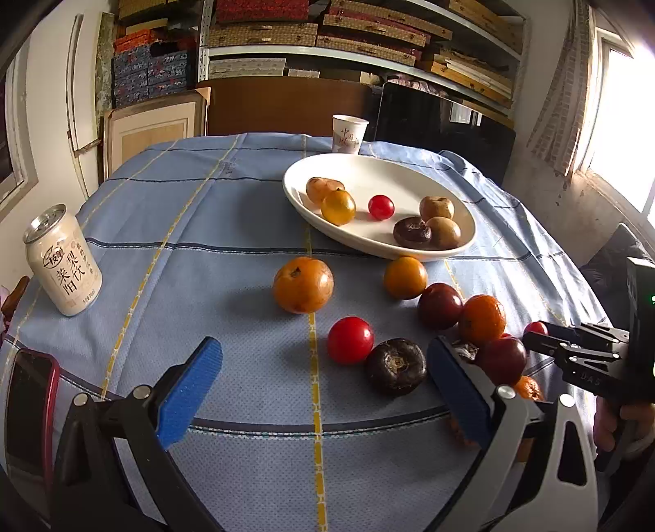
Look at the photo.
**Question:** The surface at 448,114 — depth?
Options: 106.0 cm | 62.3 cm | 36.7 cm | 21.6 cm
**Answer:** 106.0 cm

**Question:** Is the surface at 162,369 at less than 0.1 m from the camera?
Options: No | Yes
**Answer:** No

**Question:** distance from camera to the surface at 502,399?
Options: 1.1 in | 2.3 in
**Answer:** 2.3 in

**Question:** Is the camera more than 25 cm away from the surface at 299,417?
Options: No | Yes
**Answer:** No

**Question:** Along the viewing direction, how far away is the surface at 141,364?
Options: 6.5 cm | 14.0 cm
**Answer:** 14.0 cm

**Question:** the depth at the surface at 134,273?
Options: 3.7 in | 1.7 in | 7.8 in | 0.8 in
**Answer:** 7.8 in

